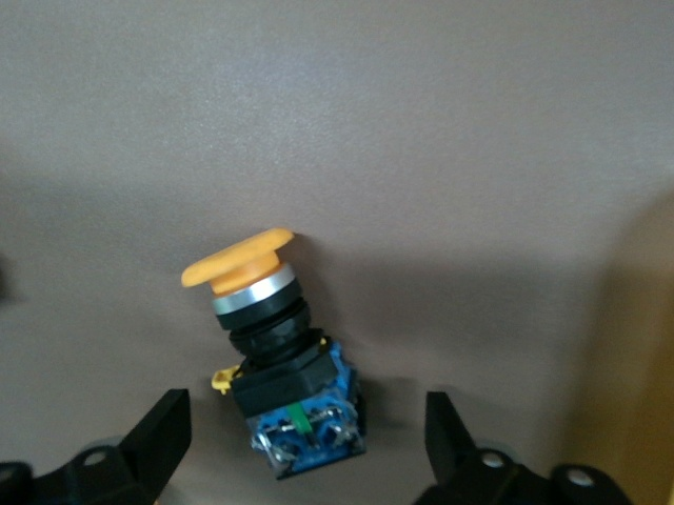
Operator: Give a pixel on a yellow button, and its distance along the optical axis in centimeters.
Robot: (277,358), 12.8 cm
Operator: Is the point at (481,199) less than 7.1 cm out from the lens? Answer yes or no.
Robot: No
